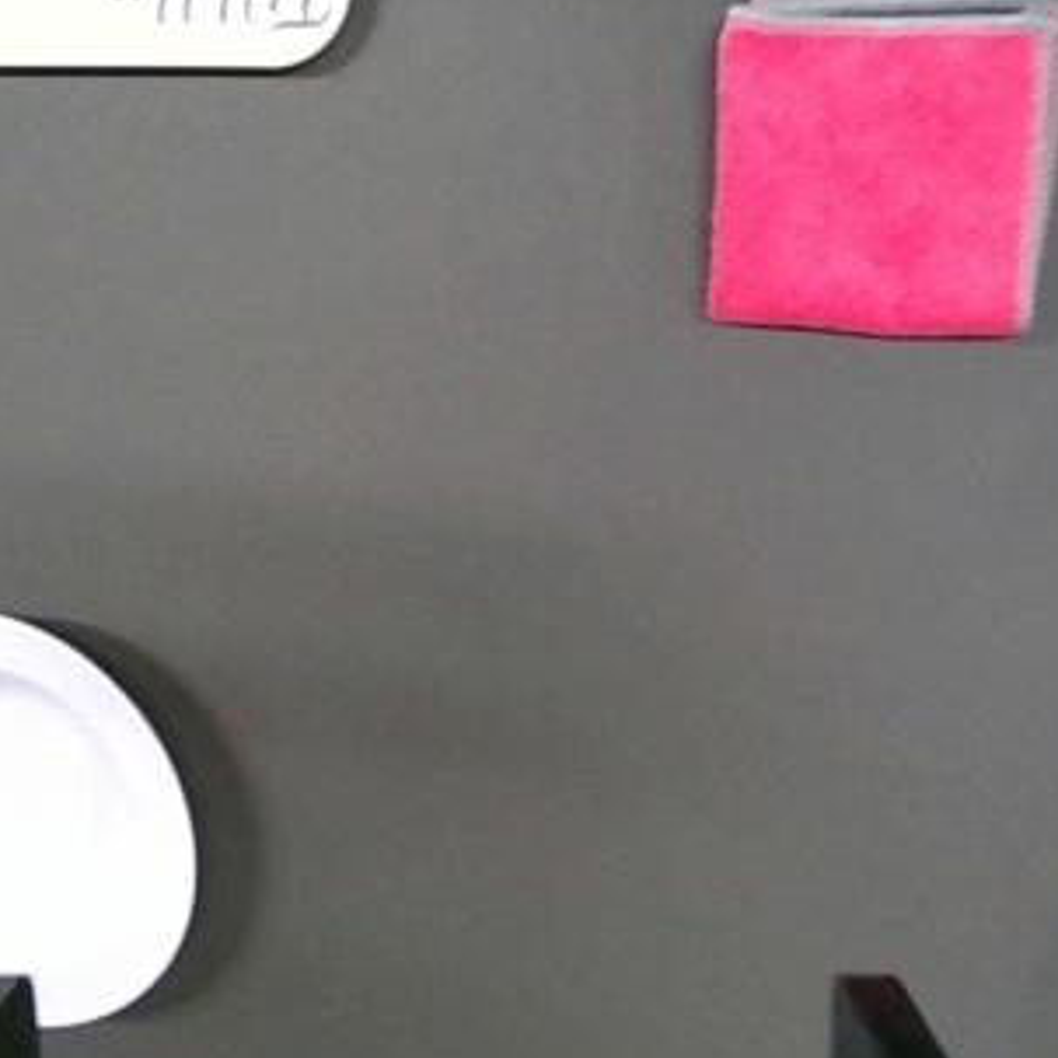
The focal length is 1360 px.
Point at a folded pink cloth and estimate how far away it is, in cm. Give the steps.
Pixel: (892, 162)
Opposite edges: (714, 156), (1056, 167)
Size in the image = sqrt((1056 - 714)^2 + (167 - 156)^2) = 342 px
Real size: about 12.4 cm
Distance from the camera = focal length * real size / size in the image = 1360 * 12.4 / 342 = 49.3 cm
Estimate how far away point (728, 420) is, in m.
0.55
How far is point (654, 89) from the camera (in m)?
0.53
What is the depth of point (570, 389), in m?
0.57
